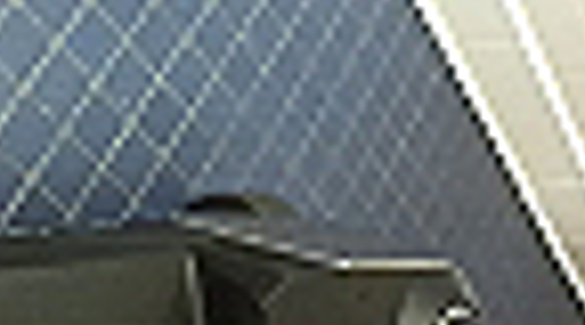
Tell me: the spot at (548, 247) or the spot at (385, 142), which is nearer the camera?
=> the spot at (385, 142)
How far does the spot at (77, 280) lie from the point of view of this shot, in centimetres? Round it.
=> roughly 37 centimeters
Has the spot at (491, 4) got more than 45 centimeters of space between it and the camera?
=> yep
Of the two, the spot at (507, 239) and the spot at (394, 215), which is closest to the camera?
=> the spot at (394, 215)
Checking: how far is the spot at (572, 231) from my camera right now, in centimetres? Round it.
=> roughly 134 centimeters
